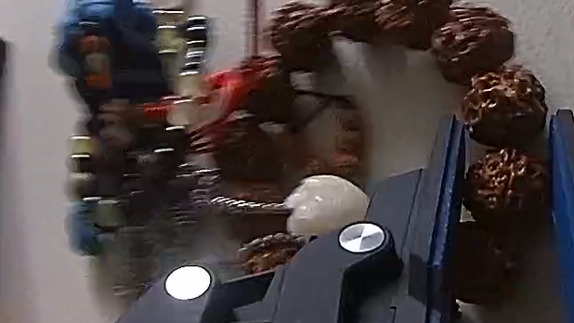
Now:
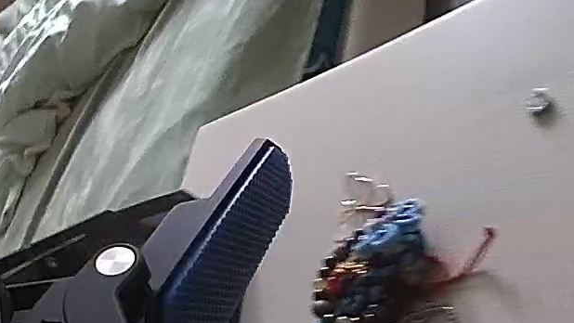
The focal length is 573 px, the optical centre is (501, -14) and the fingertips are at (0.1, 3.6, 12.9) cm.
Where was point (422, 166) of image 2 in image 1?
out of view
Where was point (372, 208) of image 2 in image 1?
[166, 13]
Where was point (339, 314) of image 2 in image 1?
[103, 189]
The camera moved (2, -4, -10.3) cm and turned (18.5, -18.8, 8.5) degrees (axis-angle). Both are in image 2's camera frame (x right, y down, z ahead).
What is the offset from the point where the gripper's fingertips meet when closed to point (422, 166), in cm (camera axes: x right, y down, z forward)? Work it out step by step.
Same point in image 1: out of view, so can't triangulate
Depth by eye ≈ 29.2 cm
Right of the camera ≈ -4.2 cm
Down from the camera ≈ 9.6 cm
From the fingertips = (right, down, depth) − fingertips = (-4.2, 9.6, 29.2) − (0.1, 3.6, 12.9) = (-4.3, 6.0, 16.3) cm
Between the fingers? no
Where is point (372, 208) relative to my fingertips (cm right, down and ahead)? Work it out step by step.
Same point in image 1: (166, 13)
Lens distortion: too large to triangulate
Depth by eye ≈ 28.5 cm
Right of the camera ≈ -6.9 cm
Down from the camera ≈ 11.9 cm
From the fingertips = (right, down, depth) − fingertips = (-6.9, 11.9, 28.5) − (0.1, 3.6, 12.9) = (-7.0, 8.3, 15.6) cm
Between the fingers? no
